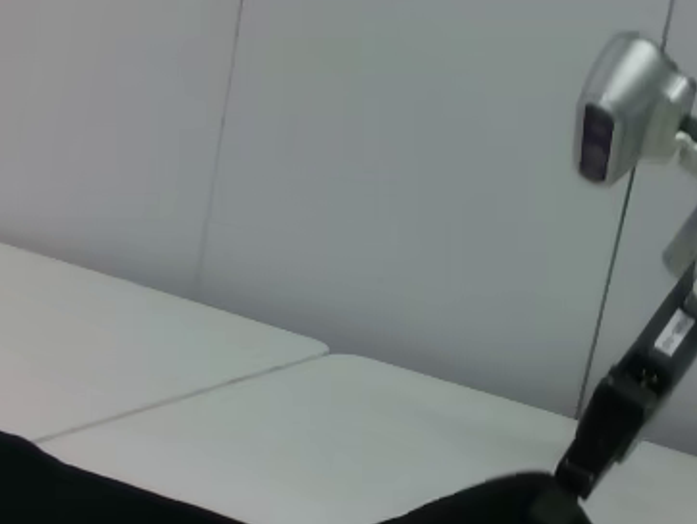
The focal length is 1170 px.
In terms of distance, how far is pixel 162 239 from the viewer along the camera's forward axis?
106.4 centimetres

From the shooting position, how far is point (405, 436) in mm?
766

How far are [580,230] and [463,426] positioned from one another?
0.194 meters

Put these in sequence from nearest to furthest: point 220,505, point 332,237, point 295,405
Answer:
point 220,505 → point 295,405 → point 332,237

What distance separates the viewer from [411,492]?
0.670m

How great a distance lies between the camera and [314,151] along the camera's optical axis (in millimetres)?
995

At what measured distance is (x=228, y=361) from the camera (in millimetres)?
861

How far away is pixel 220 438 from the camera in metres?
0.704

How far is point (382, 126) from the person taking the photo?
0.967 metres

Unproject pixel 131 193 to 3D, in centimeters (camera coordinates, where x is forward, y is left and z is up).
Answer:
(107.4, 19.8, 6.3)

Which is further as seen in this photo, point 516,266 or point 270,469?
point 516,266

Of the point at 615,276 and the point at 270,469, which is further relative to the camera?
the point at 615,276

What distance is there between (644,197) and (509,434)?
0.702 ft

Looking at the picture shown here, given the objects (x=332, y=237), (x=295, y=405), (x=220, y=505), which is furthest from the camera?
(x=332, y=237)

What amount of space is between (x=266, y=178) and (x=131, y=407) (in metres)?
0.335

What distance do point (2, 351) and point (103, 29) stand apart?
1.273 feet

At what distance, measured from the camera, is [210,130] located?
103.6cm

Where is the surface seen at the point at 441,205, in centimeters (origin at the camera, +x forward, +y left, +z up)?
(94.9, -7.6, 4.6)

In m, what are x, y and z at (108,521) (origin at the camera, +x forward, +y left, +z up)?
(0.537, 0.109, -0.118)

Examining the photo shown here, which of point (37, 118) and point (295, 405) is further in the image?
point (37, 118)

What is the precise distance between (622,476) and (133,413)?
0.319 metres

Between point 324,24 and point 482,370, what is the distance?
1.039 ft

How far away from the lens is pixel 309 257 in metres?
1.002
